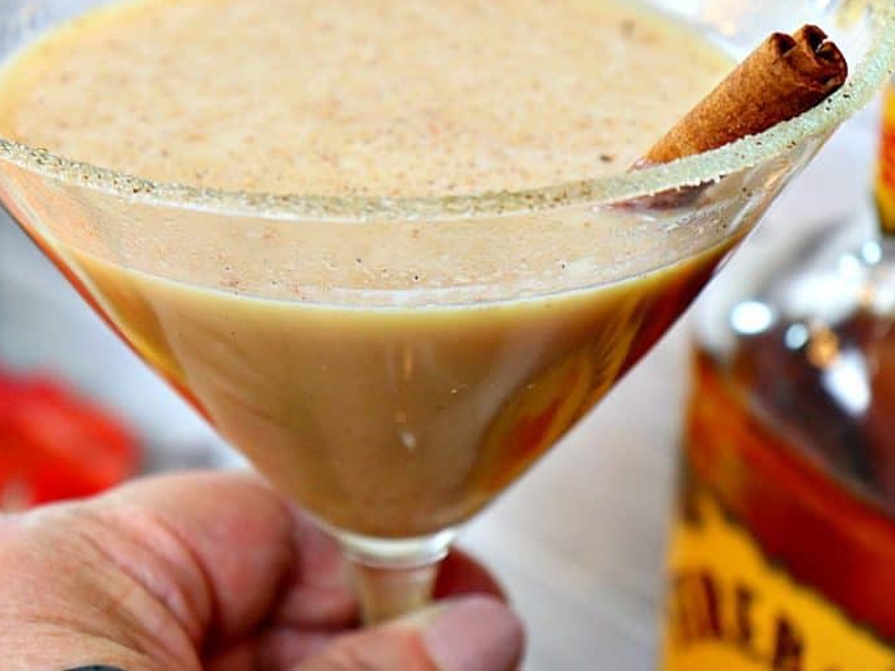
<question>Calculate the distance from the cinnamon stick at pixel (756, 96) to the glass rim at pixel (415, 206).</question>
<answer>about 4.0 cm</answer>
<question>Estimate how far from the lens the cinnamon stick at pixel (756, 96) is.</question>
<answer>about 24.9 cm</answer>
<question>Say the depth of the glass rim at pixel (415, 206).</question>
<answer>about 23.4 cm</answer>
